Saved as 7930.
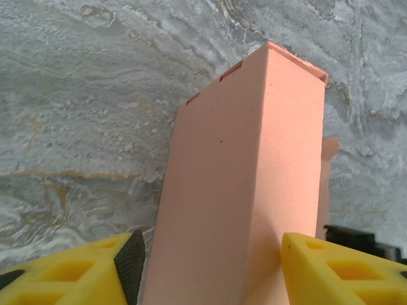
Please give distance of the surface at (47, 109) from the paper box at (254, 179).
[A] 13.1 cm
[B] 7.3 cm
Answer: [A]
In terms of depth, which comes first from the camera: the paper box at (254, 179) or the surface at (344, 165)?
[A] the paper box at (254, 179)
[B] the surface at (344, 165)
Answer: [A]
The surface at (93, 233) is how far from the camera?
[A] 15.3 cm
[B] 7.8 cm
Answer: [A]
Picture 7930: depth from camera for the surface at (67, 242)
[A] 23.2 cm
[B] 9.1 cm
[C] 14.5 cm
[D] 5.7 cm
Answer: [C]
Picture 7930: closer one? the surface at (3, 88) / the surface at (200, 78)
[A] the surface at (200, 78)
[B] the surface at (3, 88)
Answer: [B]
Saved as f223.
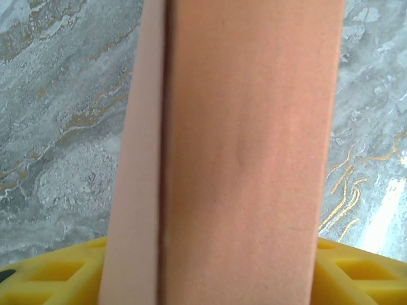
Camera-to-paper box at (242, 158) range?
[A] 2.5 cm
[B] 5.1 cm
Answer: [B]
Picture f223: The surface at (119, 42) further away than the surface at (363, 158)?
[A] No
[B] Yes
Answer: [B]
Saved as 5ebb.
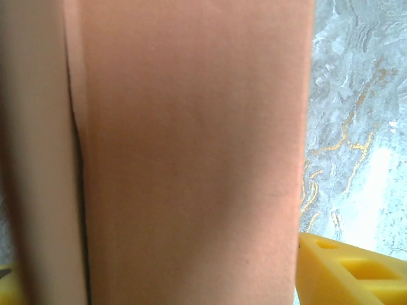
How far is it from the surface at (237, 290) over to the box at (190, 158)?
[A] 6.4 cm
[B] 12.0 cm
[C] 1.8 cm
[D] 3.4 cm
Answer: [D]
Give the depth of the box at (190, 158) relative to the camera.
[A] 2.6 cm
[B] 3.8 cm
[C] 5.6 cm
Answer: [C]
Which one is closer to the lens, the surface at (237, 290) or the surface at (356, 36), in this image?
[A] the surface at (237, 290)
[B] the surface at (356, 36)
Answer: [A]
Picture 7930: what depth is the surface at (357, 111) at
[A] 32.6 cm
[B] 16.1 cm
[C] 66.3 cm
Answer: [A]
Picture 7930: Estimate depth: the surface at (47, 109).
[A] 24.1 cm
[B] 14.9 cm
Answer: [B]
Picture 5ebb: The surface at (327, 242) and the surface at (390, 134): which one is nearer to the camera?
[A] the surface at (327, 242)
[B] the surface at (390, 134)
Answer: [A]
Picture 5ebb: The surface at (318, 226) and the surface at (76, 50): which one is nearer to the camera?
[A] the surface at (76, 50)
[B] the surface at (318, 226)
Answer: [A]
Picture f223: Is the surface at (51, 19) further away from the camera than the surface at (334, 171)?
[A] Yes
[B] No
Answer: [A]
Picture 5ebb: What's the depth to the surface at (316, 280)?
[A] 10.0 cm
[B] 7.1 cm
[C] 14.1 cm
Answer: [B]
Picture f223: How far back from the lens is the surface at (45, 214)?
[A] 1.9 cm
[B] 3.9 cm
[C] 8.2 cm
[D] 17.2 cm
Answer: [D]
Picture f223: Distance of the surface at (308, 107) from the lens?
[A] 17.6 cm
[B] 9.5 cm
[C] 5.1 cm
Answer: [C]
